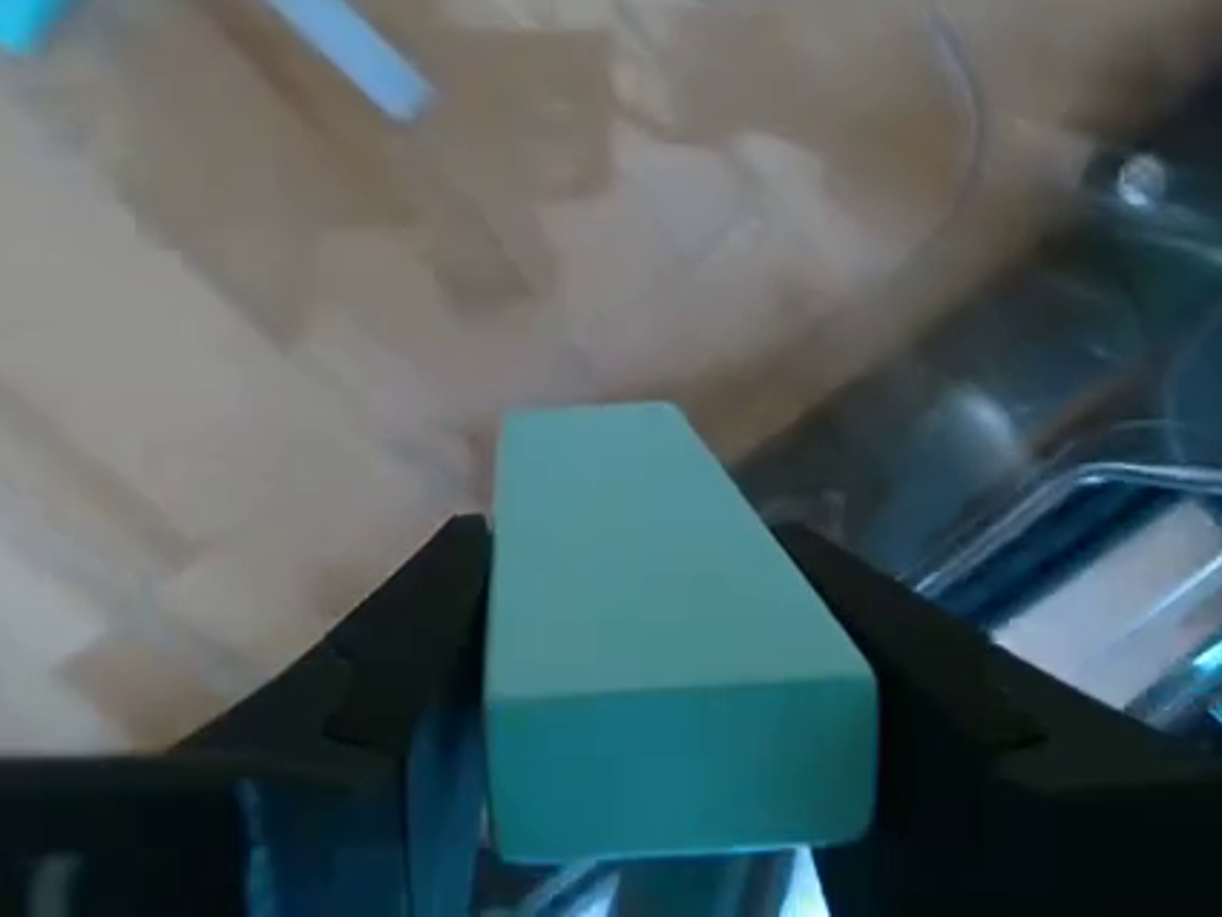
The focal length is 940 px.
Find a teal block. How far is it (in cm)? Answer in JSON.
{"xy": [680, 682], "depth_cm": 6.8}
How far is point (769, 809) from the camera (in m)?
0.07
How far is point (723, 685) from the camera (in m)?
0.07
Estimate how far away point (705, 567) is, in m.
0.09
